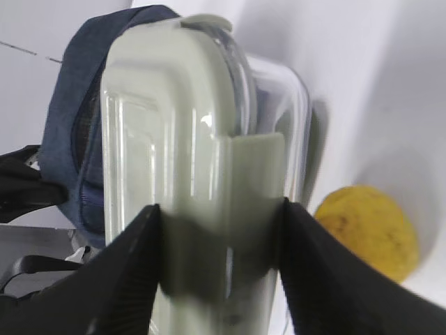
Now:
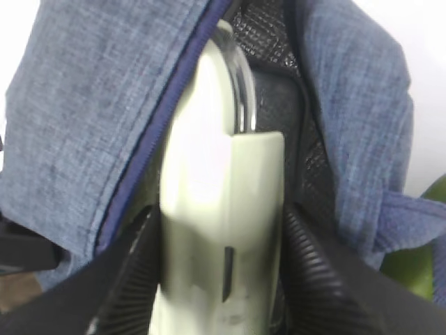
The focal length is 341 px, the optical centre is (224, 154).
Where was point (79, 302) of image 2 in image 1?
on the gripper
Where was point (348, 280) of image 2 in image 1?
on the gripper
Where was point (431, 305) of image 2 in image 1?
on the gripper
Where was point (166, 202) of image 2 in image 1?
moved
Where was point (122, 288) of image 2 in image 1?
on the gripper
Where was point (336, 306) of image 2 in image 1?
on the gripper
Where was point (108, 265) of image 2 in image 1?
on the gripper
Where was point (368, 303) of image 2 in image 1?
on the gripper
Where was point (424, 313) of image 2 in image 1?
on the gripper
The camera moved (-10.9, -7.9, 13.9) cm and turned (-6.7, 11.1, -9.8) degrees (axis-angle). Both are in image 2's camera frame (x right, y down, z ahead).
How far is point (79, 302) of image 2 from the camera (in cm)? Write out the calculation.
In image 1: it moves with the camera, so can't triangulate
Depth ≈ 6.5 cm
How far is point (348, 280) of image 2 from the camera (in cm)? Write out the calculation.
In image 1: it moves with the camera, so can't triangulate
Depth ≈ 7.3 cm
